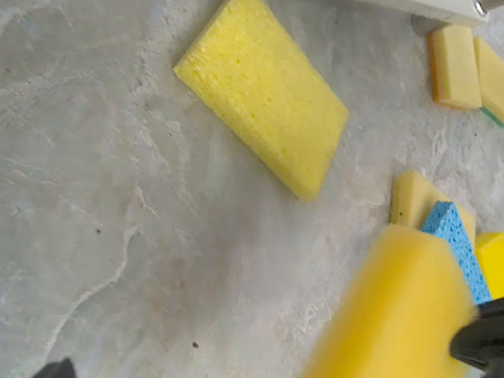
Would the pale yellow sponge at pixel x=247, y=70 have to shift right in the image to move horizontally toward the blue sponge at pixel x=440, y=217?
yes

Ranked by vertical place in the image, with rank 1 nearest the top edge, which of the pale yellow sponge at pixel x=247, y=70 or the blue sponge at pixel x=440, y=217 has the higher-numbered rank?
the blue sponge

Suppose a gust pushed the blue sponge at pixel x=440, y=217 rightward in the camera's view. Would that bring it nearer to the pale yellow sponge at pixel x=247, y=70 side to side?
no

